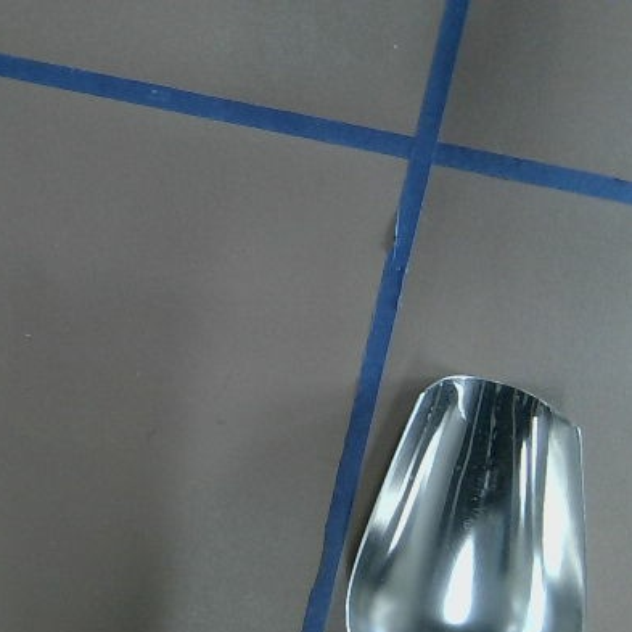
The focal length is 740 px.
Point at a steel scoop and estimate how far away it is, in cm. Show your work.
Position in the image: (473, 563)
Opposite edges: (354, 560), (584, 560)
Span in pixels = 584 − 354 = 230 px
Real span ≈ 9.7 cm
Depth = focal length × real span ÷ span in pixels = 740 × 9.7 ÷ 230 = 31.2 cm
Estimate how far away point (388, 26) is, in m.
0.33
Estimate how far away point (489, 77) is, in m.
0.33
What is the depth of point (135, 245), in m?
0.34
